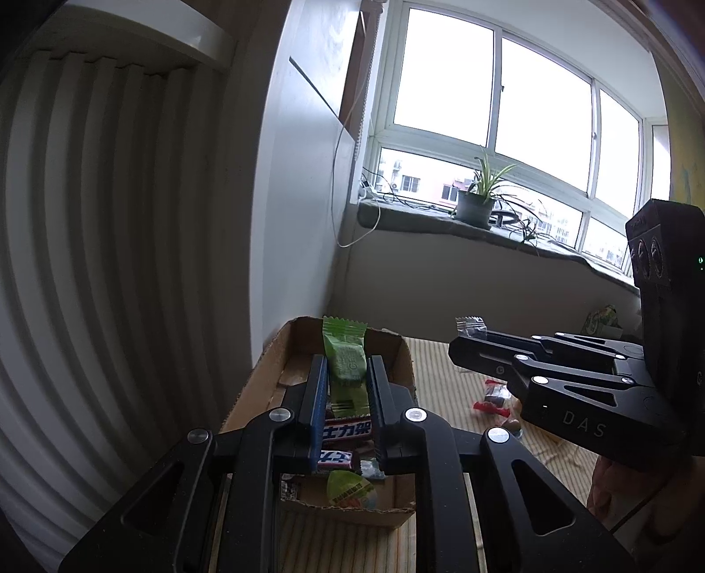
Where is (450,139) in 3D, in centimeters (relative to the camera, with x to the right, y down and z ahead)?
(60.2, -90.0, 131.2)

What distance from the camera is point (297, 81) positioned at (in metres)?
0.219

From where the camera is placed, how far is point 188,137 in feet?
0.593

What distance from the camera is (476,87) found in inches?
45.41

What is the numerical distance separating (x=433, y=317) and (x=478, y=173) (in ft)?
1.886

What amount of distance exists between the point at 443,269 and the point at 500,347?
761 millimetres

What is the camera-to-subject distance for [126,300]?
0.695 ft

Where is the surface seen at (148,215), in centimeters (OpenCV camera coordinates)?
(-20.2, -7.9, 21.3)

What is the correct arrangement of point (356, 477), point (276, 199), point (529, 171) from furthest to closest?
point (529, 171), point (276, 199), point (356, 477)

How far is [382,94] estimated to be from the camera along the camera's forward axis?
124.3 cm

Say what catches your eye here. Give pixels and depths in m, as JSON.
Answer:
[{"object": "box", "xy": [408, 357], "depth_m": 0.328}, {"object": "green wafer pack", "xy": [345, 364], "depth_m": 0.116}]

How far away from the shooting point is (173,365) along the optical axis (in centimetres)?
28.7

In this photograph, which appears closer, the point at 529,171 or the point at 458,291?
the point at 458,291

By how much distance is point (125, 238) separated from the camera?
7.75 inches

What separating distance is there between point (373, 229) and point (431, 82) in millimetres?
1193

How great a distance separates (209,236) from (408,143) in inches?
58.17

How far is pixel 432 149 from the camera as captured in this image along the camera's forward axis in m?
1.355
